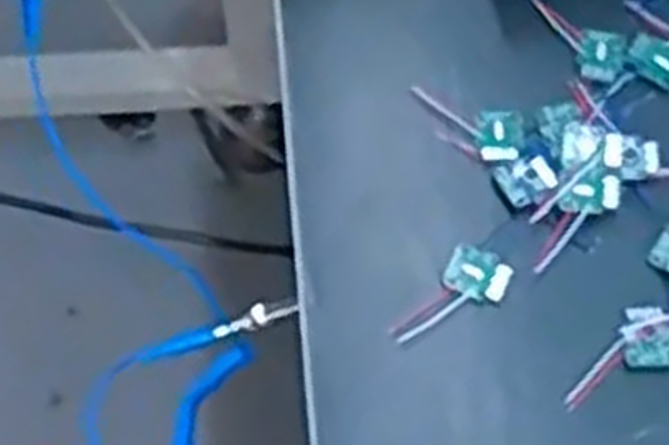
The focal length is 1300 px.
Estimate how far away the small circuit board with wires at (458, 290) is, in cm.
42.6
